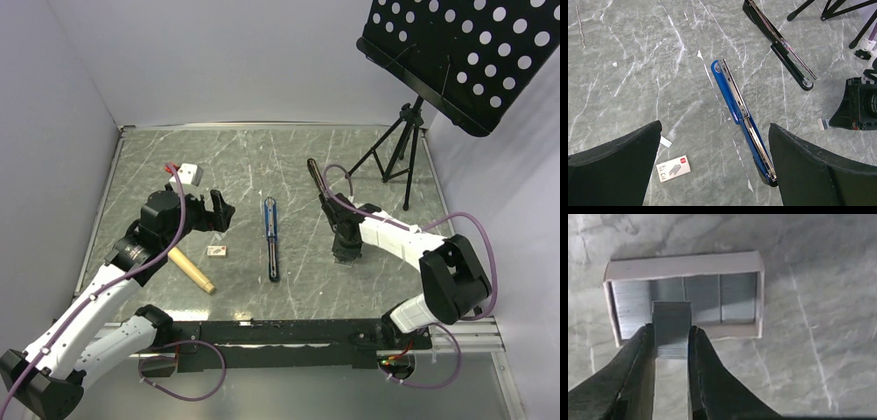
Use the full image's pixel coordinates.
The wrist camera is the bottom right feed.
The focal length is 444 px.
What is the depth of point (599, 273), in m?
0.162
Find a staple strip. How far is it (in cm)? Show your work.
Location: (671, 315)
Endpoints: (671, 302), (673, 359)
Apparent size = sqrt((673 - 671)**2 + (359 - 302)**2) = 57 px
Actual size ~ 2.0 cm
Distance from the camera = focal length * actual size / apparent size = 444 * 2.0 / 57 = 15.6 cm
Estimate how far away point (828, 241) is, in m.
0.157
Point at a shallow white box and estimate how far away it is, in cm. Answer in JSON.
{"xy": [684, 259], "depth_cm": 15.6}
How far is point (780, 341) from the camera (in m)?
0.183
